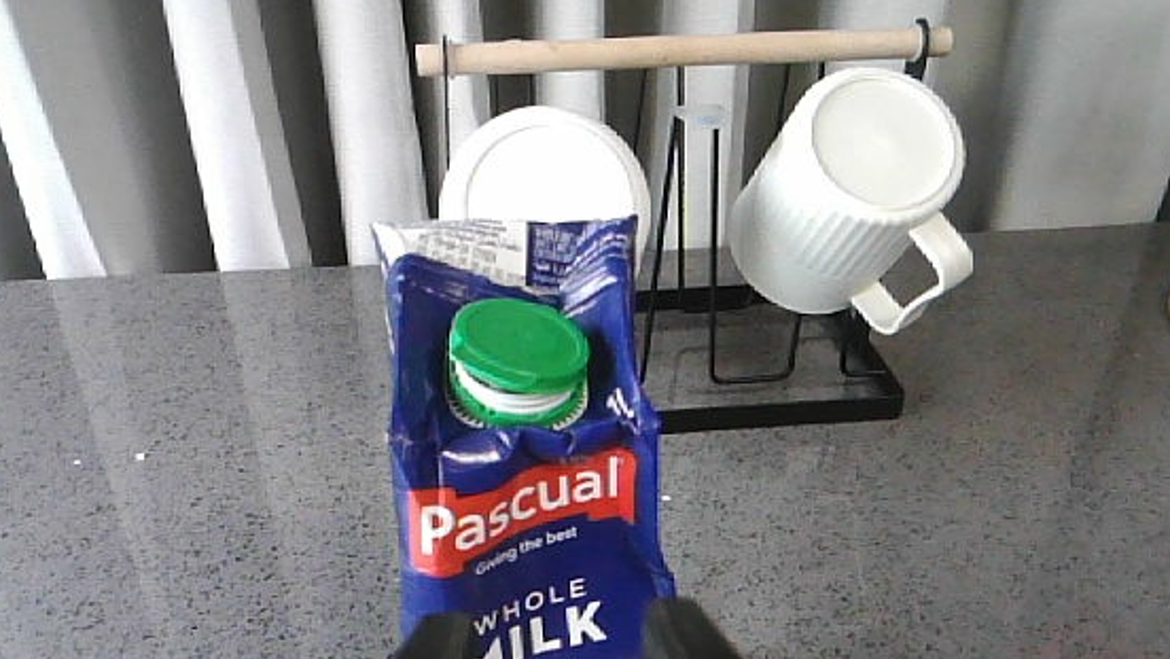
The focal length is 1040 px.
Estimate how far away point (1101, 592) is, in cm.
42.5
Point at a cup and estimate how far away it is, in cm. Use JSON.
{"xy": [853, 181], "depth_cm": 42.8}
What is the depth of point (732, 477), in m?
0.486
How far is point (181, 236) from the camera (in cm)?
67.0
